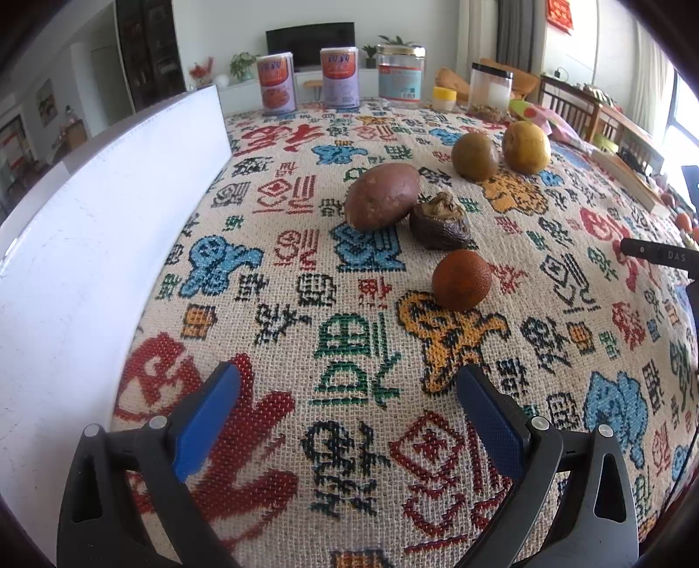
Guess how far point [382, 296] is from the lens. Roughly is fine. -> Approx. 14cm
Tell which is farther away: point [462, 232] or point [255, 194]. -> Point [255, 194]
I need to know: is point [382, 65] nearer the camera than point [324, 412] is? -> No
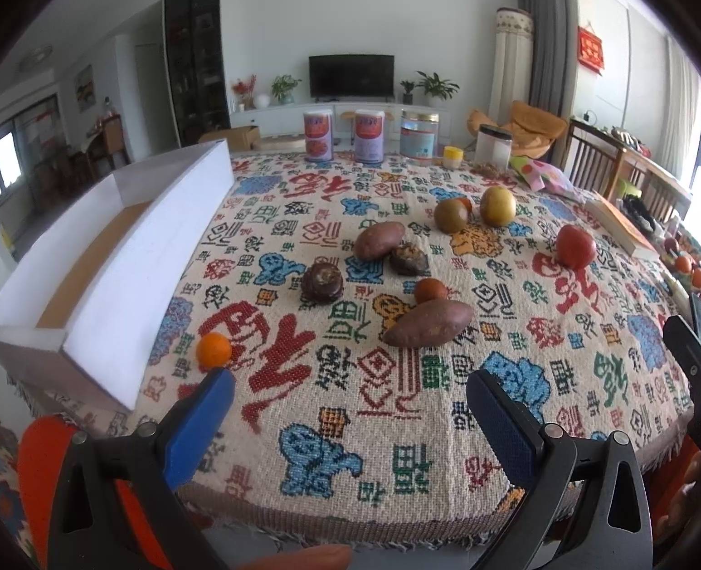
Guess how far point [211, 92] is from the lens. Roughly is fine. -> Approx. 231cm
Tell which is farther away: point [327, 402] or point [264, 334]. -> Point [264, 334]
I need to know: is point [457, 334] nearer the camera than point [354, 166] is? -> Yes
